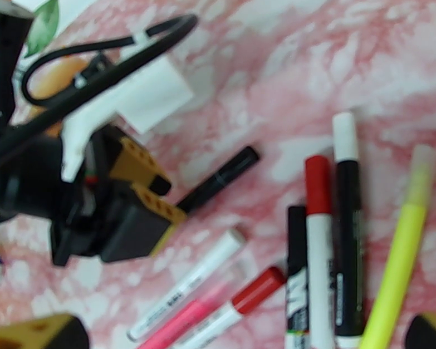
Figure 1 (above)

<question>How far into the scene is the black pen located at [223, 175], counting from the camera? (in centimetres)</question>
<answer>27.6</answer>
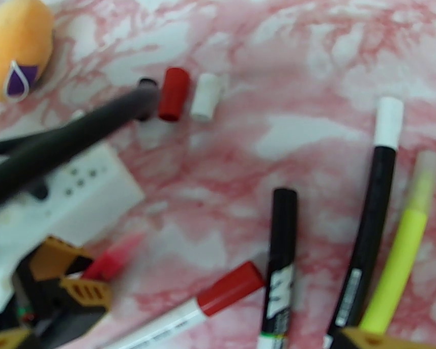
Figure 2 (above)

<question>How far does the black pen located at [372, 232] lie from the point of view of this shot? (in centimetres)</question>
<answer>16.1</answer>
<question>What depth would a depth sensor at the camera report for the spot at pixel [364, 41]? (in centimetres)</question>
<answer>20.4</answer>
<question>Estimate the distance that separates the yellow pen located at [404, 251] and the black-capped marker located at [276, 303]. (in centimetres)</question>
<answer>7.4</answer>
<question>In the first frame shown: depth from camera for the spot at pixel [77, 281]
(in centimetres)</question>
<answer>39.6</answer>
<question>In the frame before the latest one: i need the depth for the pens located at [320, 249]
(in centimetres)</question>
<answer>21.0</answer>
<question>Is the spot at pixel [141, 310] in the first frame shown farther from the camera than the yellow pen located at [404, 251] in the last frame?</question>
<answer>yes</answer>
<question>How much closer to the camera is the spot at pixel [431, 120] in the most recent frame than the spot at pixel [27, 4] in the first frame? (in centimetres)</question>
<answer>46.8</answer>
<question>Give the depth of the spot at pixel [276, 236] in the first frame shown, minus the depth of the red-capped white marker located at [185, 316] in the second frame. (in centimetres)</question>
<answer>6.6</answer>
